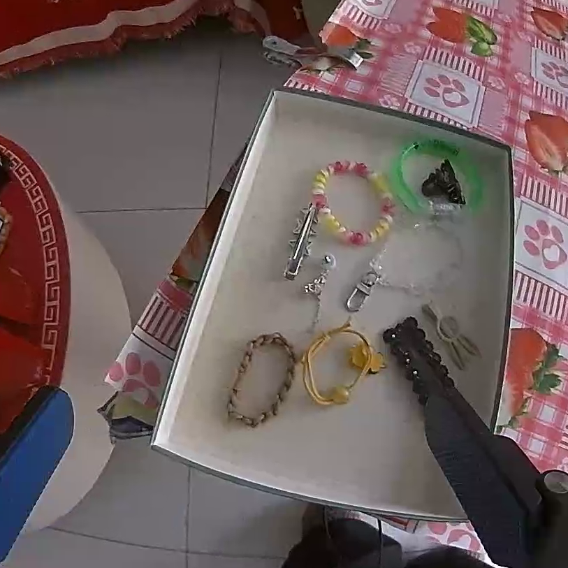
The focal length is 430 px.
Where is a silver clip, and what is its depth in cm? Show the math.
Pixel: (369, 279)
Edge pixels: (348, 310), (375, 271)
Size in pixels = sqrt((375 - 348)^2 + (310 - 271)^2) = 47 px
Actual size: about 3.5 cm
Distance from the camera = focal length * actual size / size in pixels = 430 * 3.5 / 47 = 32.0 cm
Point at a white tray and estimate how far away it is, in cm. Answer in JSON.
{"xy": [362, 455], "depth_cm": 25.9}
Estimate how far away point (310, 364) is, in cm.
28.3
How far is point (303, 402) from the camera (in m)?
0.276
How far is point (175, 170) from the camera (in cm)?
100.1
